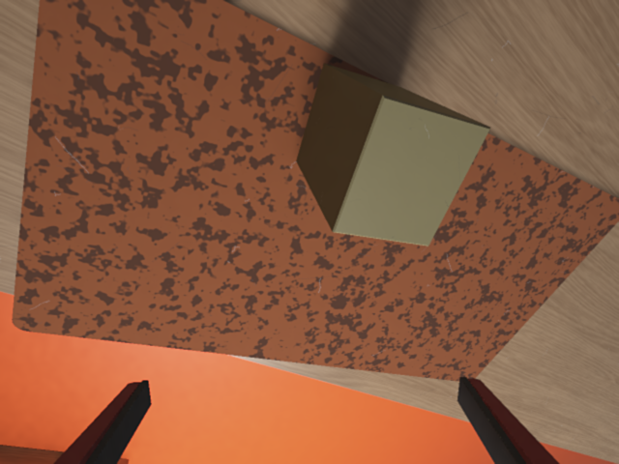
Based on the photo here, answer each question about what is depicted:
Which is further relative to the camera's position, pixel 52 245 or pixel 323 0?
pixel 52 245

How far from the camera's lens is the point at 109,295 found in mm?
269

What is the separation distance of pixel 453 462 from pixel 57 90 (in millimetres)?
2615

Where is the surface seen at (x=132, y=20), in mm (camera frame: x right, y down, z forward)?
(-91, -109, 185)

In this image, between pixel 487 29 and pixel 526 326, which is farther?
pixel 526 326

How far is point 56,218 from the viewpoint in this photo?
0.231 m

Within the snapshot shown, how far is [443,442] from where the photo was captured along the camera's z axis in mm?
1965

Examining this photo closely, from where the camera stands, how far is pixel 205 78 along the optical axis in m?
0.207

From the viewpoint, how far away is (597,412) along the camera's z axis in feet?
1.927

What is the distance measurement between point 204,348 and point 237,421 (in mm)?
1339

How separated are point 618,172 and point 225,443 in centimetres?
165.6

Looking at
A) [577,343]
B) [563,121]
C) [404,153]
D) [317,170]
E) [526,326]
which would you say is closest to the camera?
[404,153]

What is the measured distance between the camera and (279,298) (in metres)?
0.307

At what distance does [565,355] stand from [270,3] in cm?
52.8

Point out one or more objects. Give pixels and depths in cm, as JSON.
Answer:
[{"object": "box", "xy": [384, 157], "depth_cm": 15.2}]

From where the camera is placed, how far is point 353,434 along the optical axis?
171.4cm

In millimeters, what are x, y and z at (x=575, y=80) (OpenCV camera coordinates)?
(193, -110, 260)

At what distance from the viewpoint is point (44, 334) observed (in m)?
1.039
